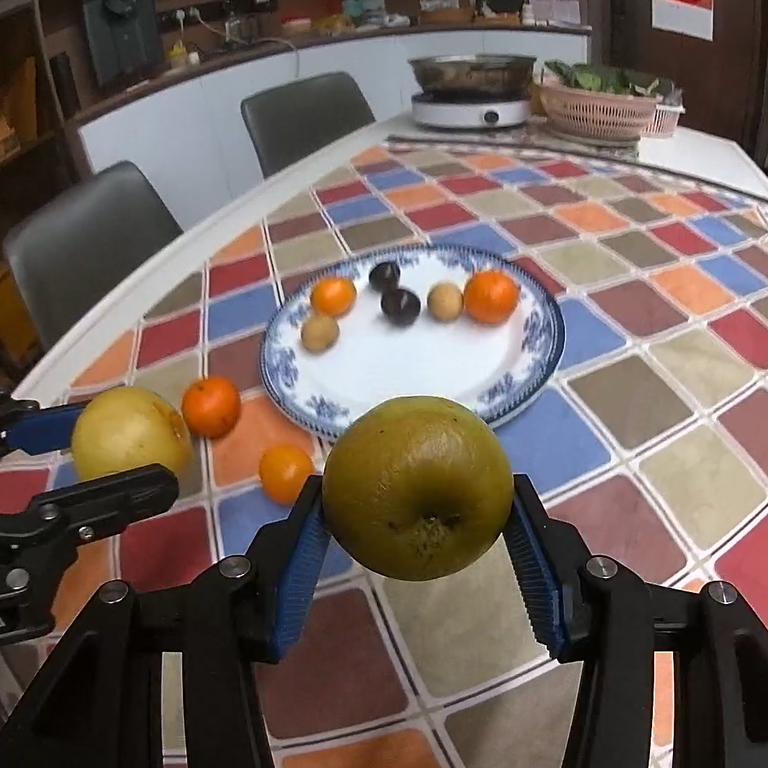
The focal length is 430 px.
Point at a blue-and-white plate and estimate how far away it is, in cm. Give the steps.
Pixel: (489, 368)
Endpoints: (261, 351), (564, 325)
Size in the image = √((564 − 261)² + (351 − 325)²) = 304 px
Actual size ≈ 21.4 cm
Distance = focal length × actual size / size in the image = 430 × 21.4 / 304 = 30.3 cm
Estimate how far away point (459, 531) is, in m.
0.098
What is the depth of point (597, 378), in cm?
26.6
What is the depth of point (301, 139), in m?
0.847
